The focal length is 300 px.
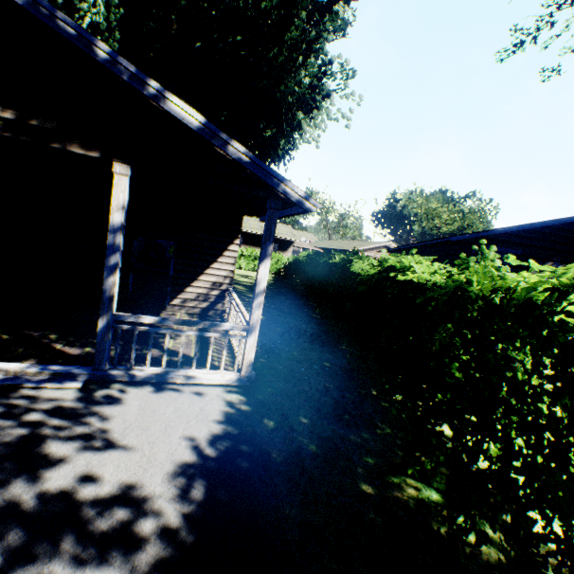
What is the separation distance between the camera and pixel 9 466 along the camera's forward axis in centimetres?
324

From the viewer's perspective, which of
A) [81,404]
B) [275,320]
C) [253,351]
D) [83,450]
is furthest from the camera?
[275,320]

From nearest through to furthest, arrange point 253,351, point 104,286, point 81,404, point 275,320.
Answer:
1. point 81,404
2. point 104,286
3. point 253,351
4. point 275,320

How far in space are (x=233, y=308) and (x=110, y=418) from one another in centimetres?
474

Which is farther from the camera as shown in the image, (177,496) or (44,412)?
(44,412)

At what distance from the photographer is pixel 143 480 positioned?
3.34 m

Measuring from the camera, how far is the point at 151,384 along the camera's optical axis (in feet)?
17.8

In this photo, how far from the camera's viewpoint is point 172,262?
9913 mm

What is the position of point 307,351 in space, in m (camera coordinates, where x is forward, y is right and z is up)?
(8.73, 0.60, -1.88)

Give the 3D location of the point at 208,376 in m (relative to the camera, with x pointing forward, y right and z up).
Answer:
(5.68, -1.45, -1.67)

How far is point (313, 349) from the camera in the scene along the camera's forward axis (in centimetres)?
900

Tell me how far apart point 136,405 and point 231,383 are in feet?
5.37

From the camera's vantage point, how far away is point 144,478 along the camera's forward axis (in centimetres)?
337

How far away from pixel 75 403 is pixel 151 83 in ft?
15.3

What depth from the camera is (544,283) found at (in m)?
2.73

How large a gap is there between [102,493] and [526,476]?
3.82m

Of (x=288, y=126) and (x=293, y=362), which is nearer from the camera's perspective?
(x=293, y=362)

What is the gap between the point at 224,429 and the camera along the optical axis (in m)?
4.48

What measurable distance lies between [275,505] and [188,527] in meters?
0.91

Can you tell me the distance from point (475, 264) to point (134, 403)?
5.25 meters

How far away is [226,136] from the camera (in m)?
4.57

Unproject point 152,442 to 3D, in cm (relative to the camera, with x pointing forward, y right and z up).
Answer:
(395, -173, -202)

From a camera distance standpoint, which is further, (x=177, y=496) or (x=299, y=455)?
(x=299, y=455)
